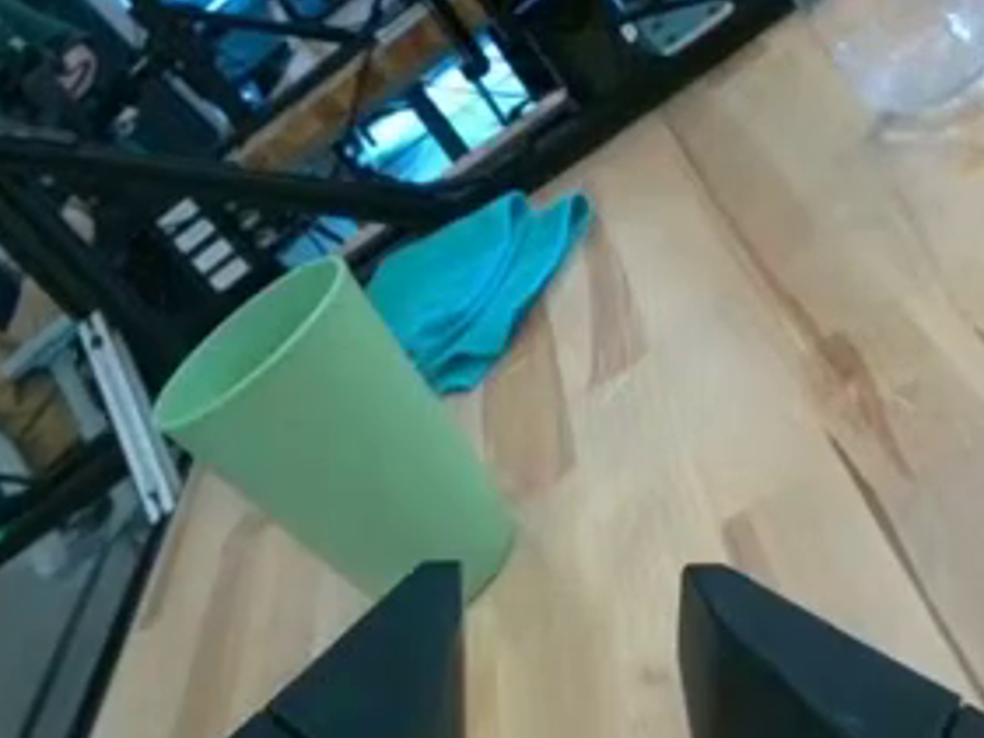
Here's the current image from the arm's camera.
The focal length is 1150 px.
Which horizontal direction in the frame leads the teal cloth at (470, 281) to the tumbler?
Right.
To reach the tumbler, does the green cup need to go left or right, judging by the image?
Right.
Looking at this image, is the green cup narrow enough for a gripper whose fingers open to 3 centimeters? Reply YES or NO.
NO.
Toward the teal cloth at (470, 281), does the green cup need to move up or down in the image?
Up.
